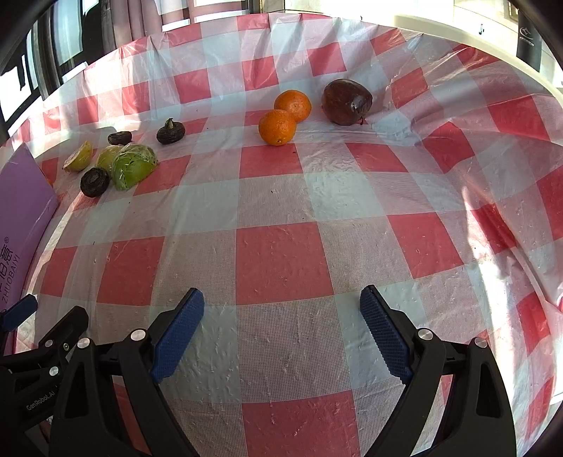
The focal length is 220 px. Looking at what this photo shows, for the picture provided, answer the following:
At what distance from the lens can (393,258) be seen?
0.133 m

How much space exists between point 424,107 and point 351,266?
0.219 metres

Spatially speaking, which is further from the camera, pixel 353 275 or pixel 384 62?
pixel 384 62

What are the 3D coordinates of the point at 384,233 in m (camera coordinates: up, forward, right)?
(0.001, 0.146, 0.074)

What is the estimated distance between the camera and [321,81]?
0.276 m

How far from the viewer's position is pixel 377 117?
25.0cm

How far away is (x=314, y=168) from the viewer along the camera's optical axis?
191mm

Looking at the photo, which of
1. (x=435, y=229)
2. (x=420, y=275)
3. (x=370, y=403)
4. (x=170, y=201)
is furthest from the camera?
(x=170, y=201)

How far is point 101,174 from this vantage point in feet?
0.585

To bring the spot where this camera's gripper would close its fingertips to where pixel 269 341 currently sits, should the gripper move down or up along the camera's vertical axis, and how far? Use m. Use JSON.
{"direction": "down", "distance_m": 0.020}

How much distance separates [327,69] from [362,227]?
0.280 m

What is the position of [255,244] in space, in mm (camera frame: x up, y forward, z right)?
(-7, 142, -17)

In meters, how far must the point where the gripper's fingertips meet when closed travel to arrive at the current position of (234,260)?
0.038

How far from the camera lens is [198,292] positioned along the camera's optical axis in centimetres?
11.0

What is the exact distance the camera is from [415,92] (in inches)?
7.40

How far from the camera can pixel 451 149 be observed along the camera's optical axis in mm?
174

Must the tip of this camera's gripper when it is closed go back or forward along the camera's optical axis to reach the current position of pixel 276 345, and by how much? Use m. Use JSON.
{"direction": "back", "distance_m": 0.026}

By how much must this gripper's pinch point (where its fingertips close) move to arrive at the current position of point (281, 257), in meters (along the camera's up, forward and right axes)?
(0.022, 0.007, -0.002)

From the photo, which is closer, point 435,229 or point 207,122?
point 435,229

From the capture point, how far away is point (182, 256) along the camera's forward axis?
13.7 centimetres

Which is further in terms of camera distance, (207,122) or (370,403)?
(207,122)

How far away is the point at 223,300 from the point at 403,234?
0.133m

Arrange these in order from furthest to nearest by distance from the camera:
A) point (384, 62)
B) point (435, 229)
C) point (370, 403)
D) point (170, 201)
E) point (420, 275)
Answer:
1. point (384, 62)
2. point (170, 201)
3. point (435, 229)
4. point (420, 275)
5. point (370, 403)

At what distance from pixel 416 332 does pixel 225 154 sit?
8.59 inches

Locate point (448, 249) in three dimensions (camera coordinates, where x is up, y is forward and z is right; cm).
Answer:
(-1.2, 13.6, 13.2)

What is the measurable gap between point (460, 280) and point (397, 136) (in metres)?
0.202

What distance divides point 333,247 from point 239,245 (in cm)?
6.2
